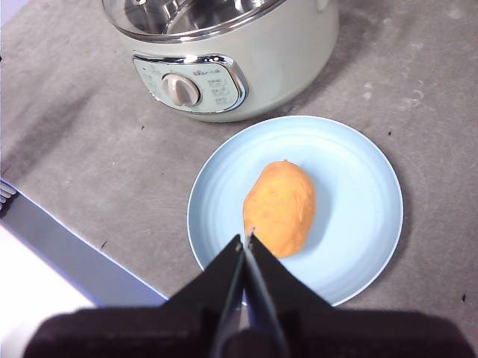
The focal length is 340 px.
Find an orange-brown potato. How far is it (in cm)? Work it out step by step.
Position in the image: (279, 204)
Opposite edges: (252, 189), (310, 225)
Size in pixels = sqrt((310 - 252)^2 + (225 - 189)^2) = 68 px
Actual size: about 6.1 cm
Distance from the camera = focal length * actual size / size in pixels = 340 * 6.1 / 68 = 30.5 cm
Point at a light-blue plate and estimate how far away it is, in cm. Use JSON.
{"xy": [354, 234], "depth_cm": 30.9}
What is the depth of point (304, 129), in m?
0.365
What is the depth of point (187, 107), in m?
0.365
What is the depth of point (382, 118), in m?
0.365
